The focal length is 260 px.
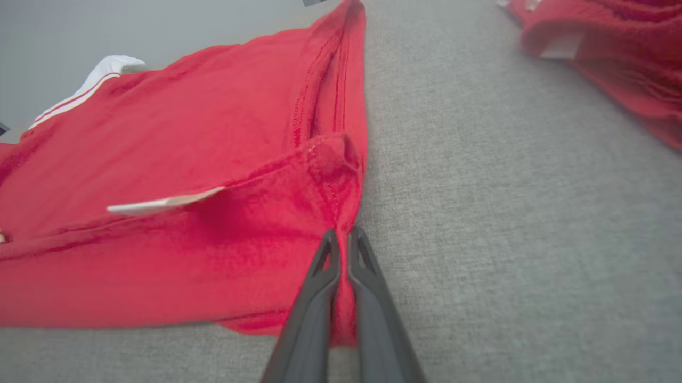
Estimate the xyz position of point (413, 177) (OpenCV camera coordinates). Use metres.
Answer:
(0.033, -0.016, 0.120)

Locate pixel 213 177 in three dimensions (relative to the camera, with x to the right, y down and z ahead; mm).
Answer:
(-71, -20, 148)

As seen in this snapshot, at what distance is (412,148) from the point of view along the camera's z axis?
12.8 cm

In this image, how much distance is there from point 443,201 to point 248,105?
0.467 feet

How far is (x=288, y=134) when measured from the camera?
0.478 ft

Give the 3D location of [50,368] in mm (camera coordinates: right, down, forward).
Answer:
(-147, 79, 124)

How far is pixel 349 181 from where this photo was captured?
10.9 cm

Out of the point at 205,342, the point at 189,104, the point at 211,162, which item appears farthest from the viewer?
the point at 189,104

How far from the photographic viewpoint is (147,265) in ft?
0.427

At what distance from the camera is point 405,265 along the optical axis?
0.339 feet

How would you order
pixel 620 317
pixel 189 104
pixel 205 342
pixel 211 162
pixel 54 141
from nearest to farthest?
1. pixel 620 317
2. pixel 205 342
3. pixel 211 162
4. pixel 189 104
5. pixel 54 141

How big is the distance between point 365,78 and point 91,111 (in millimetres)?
274

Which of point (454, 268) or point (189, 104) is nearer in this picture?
point (454, 268)

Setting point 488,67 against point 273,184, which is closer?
point 273,184

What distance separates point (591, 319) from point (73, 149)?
35.0 centimetres

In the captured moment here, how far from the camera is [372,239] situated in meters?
0.111

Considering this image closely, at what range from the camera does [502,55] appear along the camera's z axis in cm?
14.6

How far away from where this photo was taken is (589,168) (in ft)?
0.339

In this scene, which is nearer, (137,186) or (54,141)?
(137,186)

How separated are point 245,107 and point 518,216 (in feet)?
0.558

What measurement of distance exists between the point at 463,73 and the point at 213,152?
15.4 centimetres

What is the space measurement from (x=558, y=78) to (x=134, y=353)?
0.799 ft

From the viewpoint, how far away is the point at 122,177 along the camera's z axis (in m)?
0.171
